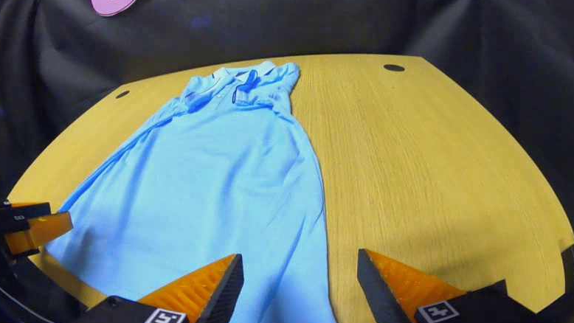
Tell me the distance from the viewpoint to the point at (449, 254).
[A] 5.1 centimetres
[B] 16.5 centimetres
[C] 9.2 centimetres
[B]
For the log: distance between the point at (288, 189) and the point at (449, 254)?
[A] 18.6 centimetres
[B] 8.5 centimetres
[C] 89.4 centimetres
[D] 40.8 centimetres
[A]
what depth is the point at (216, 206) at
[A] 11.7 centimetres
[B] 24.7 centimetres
[B]
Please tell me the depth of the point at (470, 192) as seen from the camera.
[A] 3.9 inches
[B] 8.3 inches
[B]
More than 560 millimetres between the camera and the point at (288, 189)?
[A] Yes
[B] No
[B]
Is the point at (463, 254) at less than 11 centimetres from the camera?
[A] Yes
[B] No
[B]
